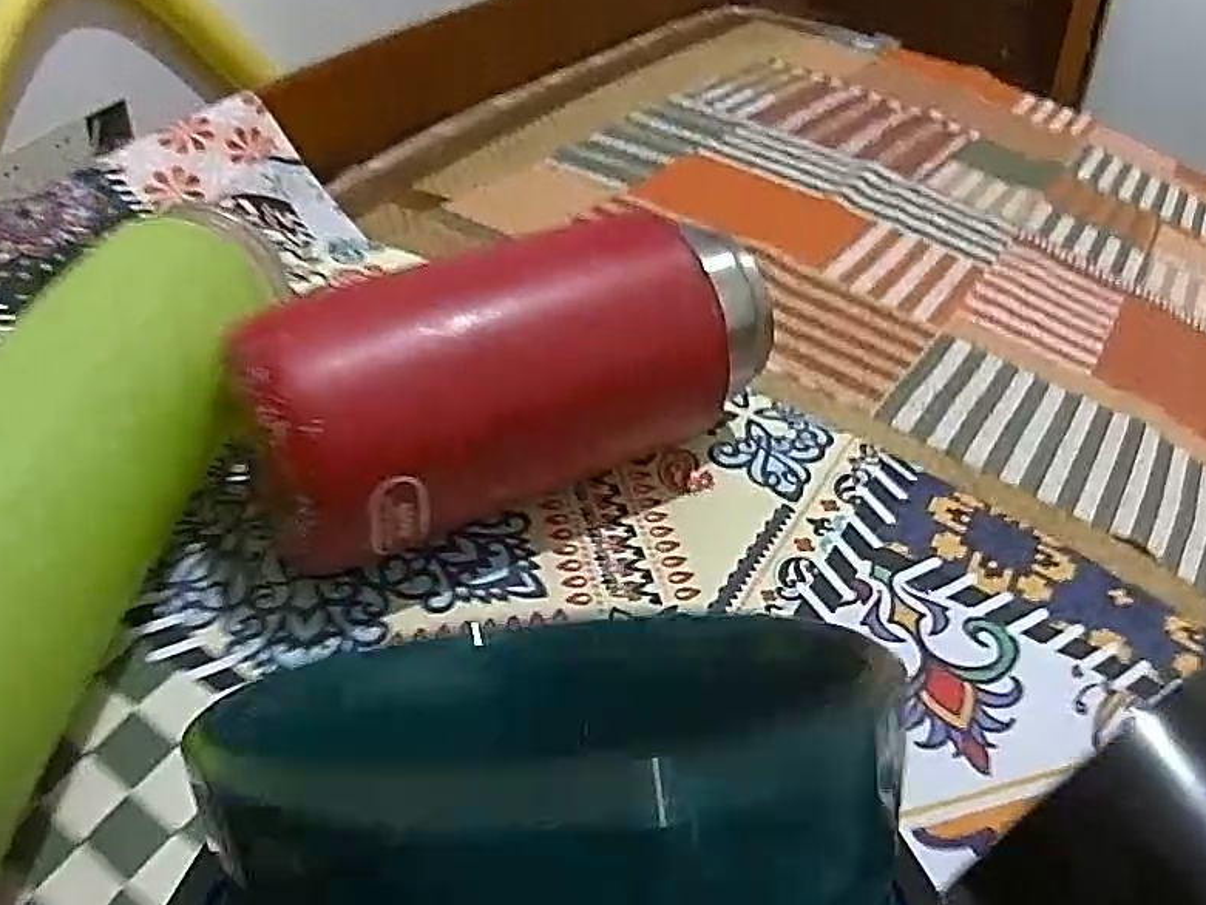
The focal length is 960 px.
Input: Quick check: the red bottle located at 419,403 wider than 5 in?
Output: no
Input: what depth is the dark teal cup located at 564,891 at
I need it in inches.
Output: 2.8 in
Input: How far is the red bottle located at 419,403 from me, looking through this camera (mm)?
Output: 188 mm
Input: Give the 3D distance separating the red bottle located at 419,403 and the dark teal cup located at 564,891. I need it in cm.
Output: 13.5 cm
